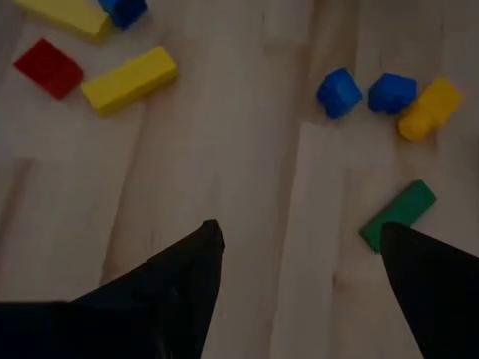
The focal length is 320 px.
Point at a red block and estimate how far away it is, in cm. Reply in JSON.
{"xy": [45, 64], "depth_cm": 24.7}
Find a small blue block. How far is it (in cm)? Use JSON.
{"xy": [339, 95], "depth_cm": 27.7}
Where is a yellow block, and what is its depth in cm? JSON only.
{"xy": [120, 86], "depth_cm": 26.1}
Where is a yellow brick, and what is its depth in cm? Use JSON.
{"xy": [439, 99], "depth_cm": 29.4}
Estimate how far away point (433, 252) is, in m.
0.080
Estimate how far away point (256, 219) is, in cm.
27.5
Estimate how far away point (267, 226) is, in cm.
27.5
